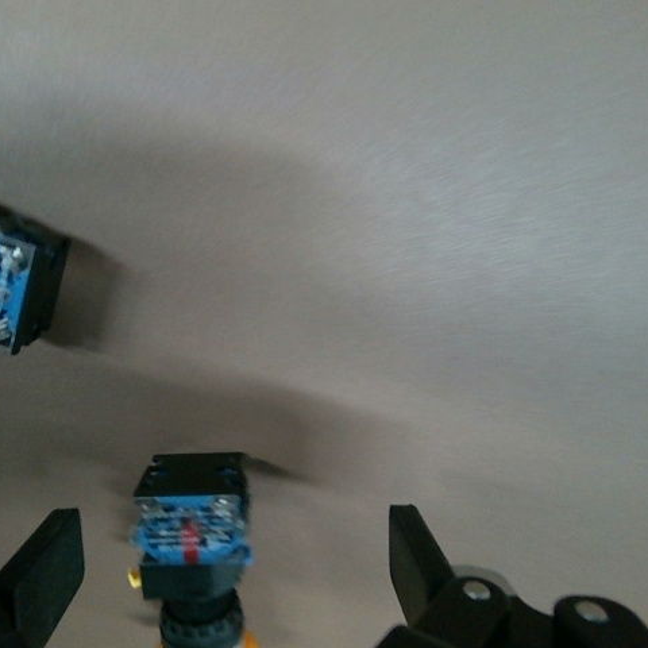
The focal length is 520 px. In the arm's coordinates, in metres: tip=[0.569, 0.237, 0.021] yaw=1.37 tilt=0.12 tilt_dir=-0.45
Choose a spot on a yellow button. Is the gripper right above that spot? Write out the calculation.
Yellow button: at (189, 544)
Where the gripper would land: (236, 516)
Gap right in the picture ≈ -0.015 m
Gap up in the picture ≈ -0.007 m
Picture right, in the arm's axes = (cos(yaw), sin(yaw)) = (cos(1.37), sin(1.37)) = (0.199, 0.980)
Picture up, in the arm's axes = (-sin(yaw), cos(yaw)) = (-0.980, 0.199)
Move = gap right × picture right + gap up × picture up = -0.015 × (0.199, 0.980) + (-0.007) × (-0.980, 0.199) = (0.004, -0.016) m
Goal = tip + move = (0.569, 0.237) + (0.004, -0.016) = (0.573, 0.221) m
Distance to move = √(0.004² + (-0.016)²) = 0.016 m
Lined up (within 0.02 m)? 0.016 < 0.02, so yes
